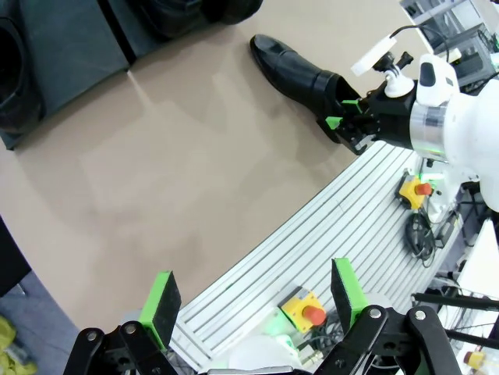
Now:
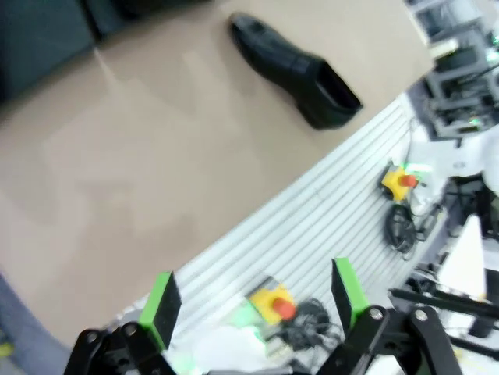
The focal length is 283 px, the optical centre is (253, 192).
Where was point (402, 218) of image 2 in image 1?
[421, 226]
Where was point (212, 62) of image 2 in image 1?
[238, 83]
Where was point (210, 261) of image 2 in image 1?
[240, 273]
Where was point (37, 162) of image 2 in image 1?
[75, 177]
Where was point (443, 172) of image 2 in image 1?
[455, 179]
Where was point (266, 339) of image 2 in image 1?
[298, 347]
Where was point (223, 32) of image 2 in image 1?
[246, 54]
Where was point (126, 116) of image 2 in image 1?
[161, 134]
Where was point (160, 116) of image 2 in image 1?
[193, 134]
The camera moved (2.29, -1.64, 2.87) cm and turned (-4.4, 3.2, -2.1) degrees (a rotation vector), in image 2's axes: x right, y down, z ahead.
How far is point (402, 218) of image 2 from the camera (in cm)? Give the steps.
In image 1: (421, 226)
Lens distortion: too large to triangulate
Depth ≈ 81.4 cm
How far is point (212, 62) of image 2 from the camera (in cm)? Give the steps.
In image 1: (238, 83)
Lens distortion: too large to triangulate
Depth ≈ 42.7 cm
